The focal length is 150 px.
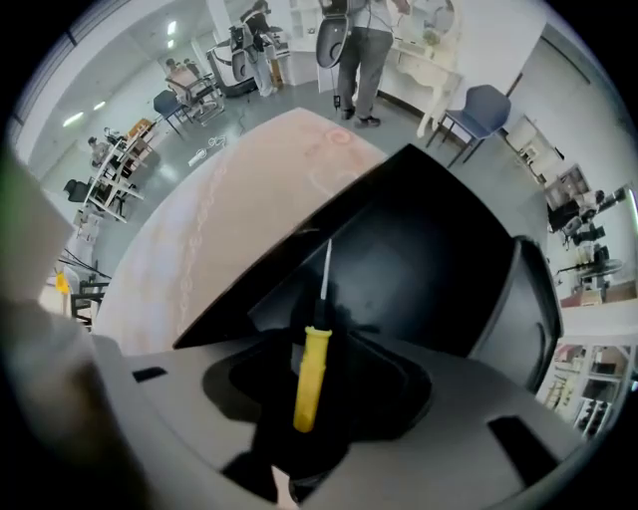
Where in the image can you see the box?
(438, 250)

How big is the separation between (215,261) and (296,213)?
0.106 meters

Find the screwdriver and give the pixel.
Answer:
[309,364]

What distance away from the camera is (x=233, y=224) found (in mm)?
160

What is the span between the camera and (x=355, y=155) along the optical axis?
182 mm

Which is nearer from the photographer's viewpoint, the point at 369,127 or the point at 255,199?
the point at 255,199

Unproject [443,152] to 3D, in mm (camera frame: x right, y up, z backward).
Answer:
(1264, 1071, -1120)

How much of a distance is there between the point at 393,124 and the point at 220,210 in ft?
6.458

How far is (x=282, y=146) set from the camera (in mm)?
191

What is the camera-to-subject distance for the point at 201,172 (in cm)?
18.8

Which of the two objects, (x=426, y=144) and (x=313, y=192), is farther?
(x=426, y=144)

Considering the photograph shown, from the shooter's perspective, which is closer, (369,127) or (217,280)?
(217,280)

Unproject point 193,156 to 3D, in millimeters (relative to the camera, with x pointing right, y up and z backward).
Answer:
(-1557, 1217, -1313)

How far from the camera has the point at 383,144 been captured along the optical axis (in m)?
1.148

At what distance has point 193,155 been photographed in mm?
1322

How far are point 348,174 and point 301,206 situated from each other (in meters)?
0.073

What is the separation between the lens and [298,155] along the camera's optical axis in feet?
0.606

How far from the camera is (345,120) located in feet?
4.134

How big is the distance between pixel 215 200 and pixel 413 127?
209.6 centimetres
